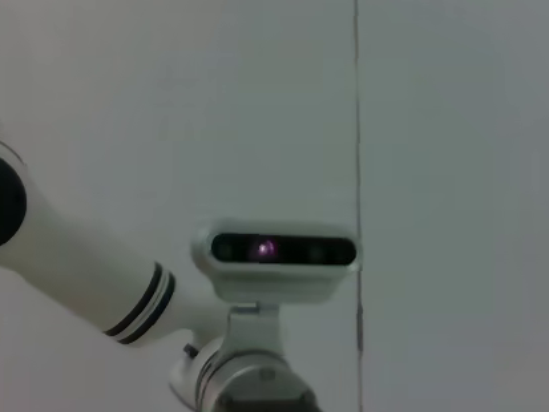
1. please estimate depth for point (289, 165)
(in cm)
74.4 cm
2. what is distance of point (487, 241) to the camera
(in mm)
757 mm
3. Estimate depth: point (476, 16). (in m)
0.756 m
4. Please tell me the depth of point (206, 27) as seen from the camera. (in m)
0.740 m
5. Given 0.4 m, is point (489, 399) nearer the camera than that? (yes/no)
No
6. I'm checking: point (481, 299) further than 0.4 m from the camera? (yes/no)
Yes
